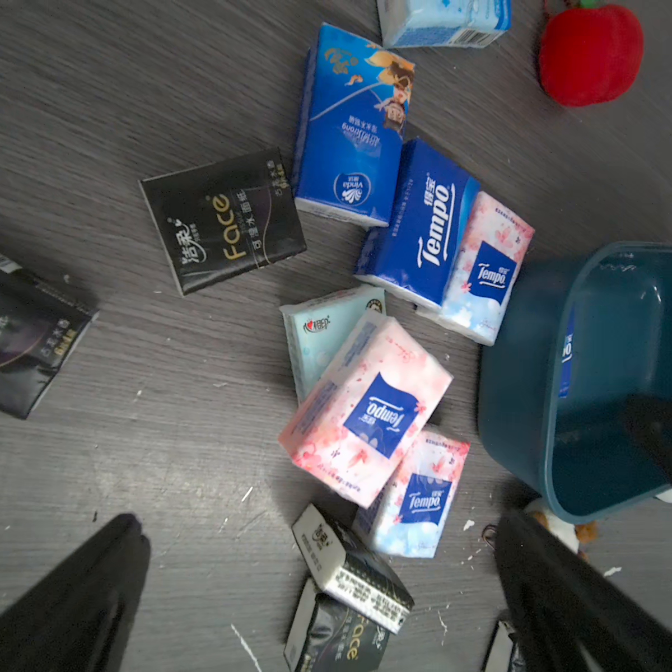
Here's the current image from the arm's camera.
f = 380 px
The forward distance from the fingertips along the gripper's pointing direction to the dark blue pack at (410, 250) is 0.131 m.
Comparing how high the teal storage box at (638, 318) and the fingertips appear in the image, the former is higher.
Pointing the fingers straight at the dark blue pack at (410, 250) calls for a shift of 0.052 m to the right and 0.031 m up.
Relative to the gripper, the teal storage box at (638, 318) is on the right.
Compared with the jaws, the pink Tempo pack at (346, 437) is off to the right.
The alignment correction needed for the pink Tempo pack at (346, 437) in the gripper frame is 0.015 m to the right and 0.026 m down.
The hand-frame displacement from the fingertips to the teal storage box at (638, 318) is 0.288 m to the right, 0.057 m down and 0.236 m forward.
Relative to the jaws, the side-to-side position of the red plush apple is 0.172 m to the right.
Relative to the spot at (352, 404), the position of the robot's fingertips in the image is lower.
